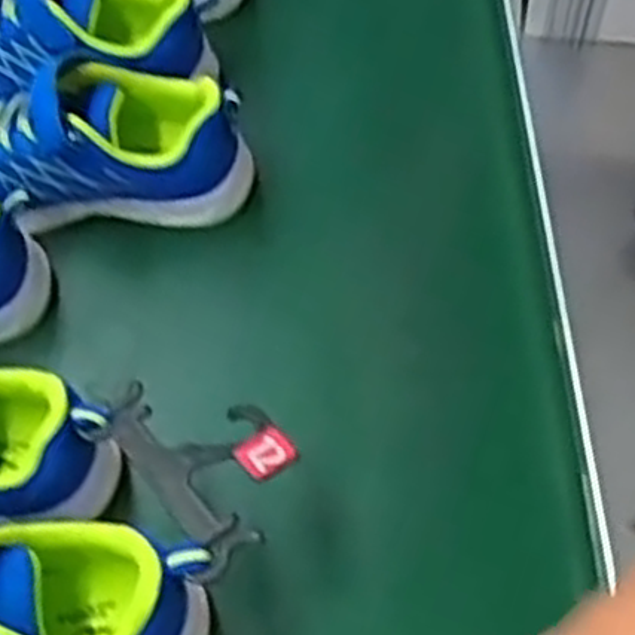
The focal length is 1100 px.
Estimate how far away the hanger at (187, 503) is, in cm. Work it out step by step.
Edges: (135, 382), (243, 548)
Physical span ~ 8.7 cm
Span in the image = sqrt((243 - 135)**2 + (548 - 382)**2) = 198 px
Depth = focal length * physical span / span in the image = 1100 * 8.7 / 198 = 48.3 cm
